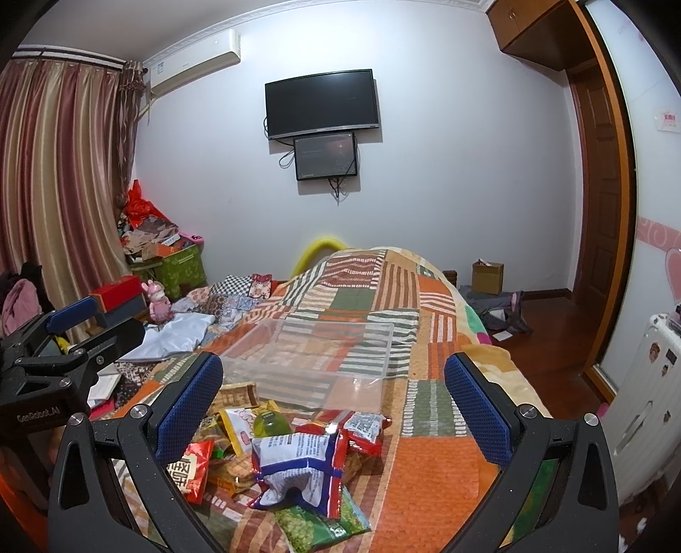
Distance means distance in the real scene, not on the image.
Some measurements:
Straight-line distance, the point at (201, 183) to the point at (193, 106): 2.2 ft.
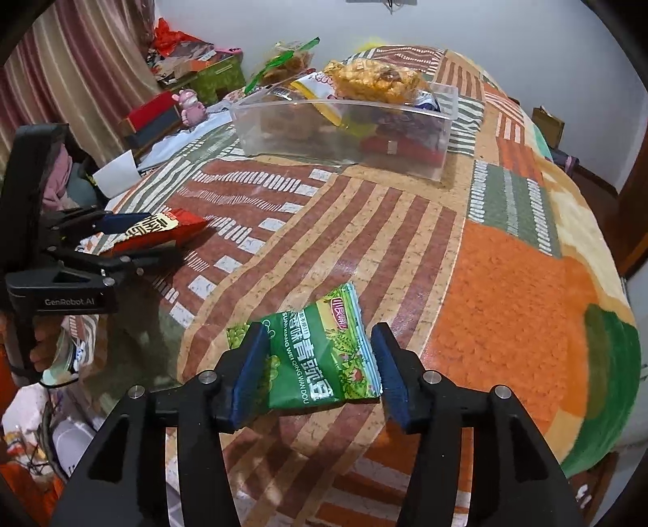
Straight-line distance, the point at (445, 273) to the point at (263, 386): 0.4 ft.
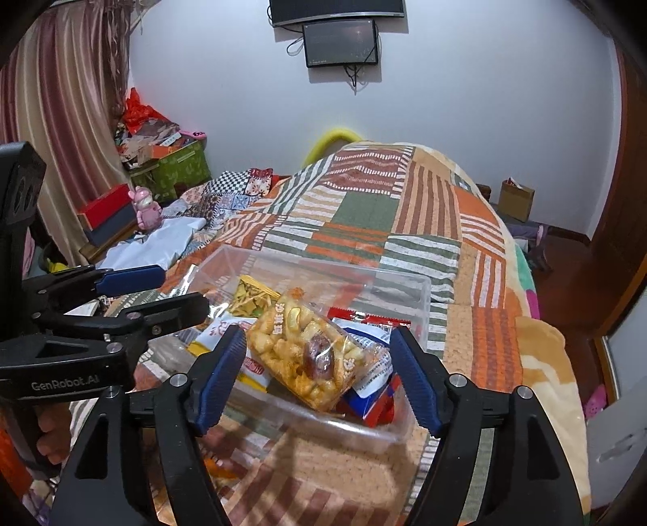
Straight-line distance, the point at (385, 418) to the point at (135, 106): 7.8 ft.
